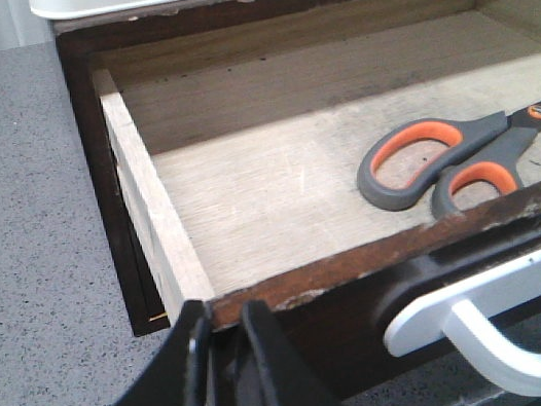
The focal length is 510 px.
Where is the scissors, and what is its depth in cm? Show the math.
Position in the image: (485, 149)
Edges: (357, 181), (524, 151)
Size in pixels = √((524 - 357)² + (181 - 151)²) = 170 px
True size ≈ 9.2 cm
Depth = focal length · true size / size in pixels = 510 · 9.2 / 170 = 27.6 cm
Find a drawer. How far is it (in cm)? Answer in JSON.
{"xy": [243, 126], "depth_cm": 28.6}
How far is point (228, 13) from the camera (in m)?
0.223
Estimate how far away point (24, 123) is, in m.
0.540
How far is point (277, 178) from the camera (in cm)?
25.9
